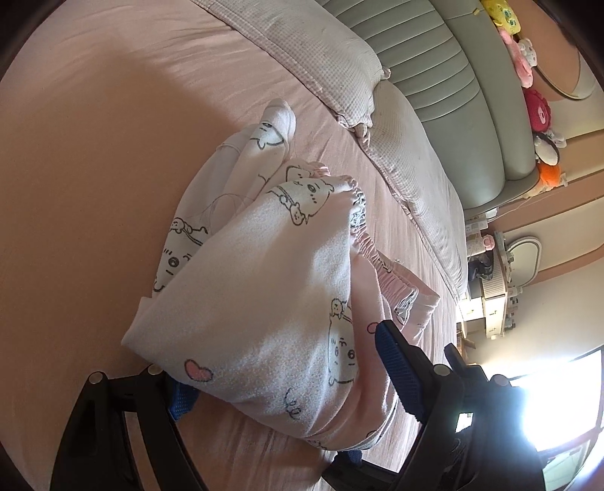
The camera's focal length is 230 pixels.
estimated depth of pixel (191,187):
11.8 centimetres.
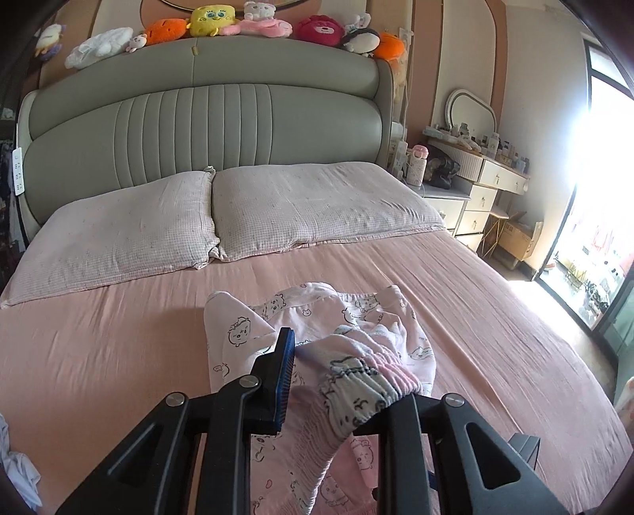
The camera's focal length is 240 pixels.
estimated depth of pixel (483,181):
101.8 centimetres.
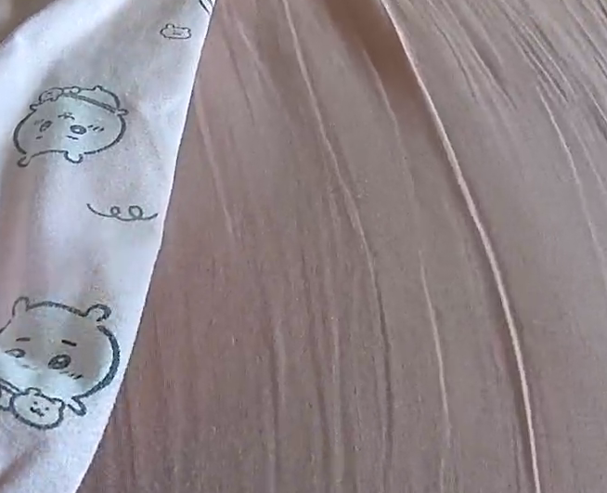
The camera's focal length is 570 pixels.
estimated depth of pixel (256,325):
18.2 centimetres.
